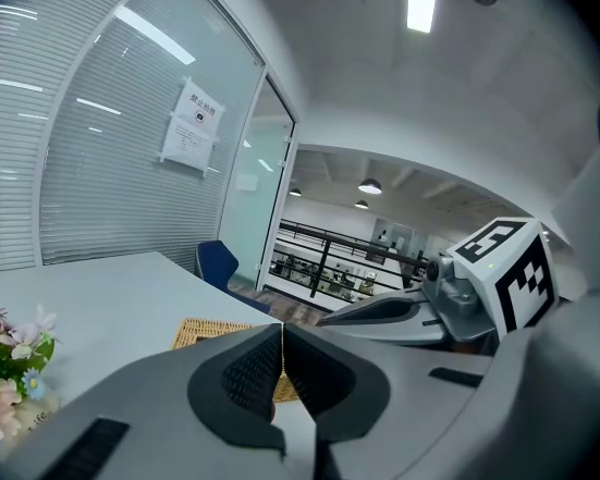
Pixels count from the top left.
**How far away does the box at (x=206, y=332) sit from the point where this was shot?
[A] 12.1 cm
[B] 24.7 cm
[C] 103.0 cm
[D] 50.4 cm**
[B] 24.7 cm

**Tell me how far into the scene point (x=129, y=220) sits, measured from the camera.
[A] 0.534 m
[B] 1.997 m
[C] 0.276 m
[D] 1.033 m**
[A] 0.534 m

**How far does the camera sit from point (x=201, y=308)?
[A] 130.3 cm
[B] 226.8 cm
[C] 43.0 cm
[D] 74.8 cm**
[C] 43.0 cm

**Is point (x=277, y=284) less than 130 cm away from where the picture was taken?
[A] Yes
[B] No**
[B] No

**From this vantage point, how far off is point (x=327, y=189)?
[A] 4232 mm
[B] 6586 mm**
[A] 4232 mm

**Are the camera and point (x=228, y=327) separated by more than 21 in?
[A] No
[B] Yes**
[A] No

